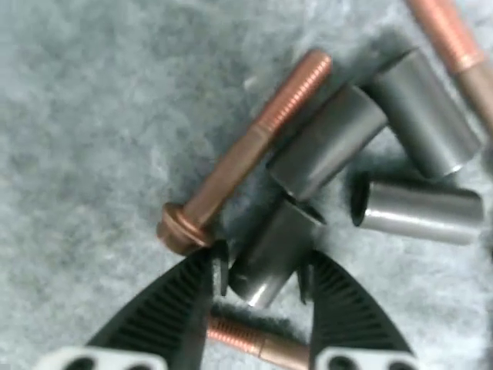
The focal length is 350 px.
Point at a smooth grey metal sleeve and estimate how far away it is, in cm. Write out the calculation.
Position in the image: (350, 119)
Opposite edges: (282, 186), (370, 99)
Size in pixels = sqrt((370 - 282)**2 + (186 - 99)**2) = 124 px
Actual size ~ 3.1 cm
Distance from the camera = focal length * actual size / size in pixels = 350 * 3.1 / 124 = 8.8 cm
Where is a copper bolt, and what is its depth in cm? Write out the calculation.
Position in the image: (183, 230)
Opposite edges: (167, 246), (328, 74)
Size in pixels = sqrt((328 - 167)**2 + (246 - 74)**2) = 236 px
Actual size ~ 6.8 cm
Distance from the camera = focal length * actual size / size in pixels = 350 * 6.8 / 236 = 10.1 cm
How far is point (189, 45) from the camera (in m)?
0.094
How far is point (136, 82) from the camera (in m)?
0.097
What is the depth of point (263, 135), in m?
0.095
